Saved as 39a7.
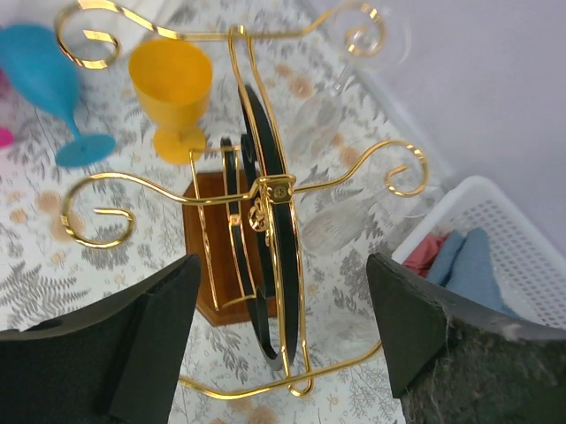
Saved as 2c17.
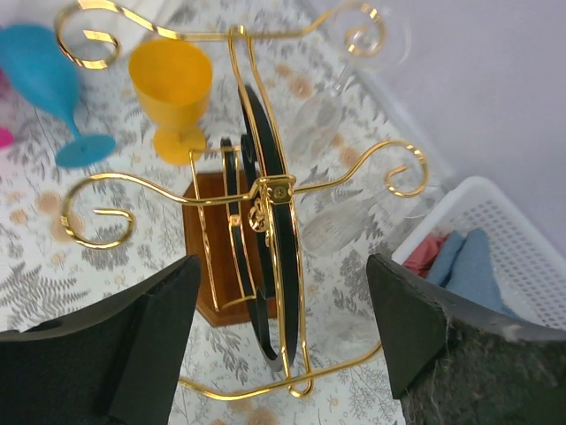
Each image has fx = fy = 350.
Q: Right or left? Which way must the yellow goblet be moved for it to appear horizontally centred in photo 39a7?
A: Right.
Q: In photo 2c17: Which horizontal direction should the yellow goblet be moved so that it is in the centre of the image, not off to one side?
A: Right.
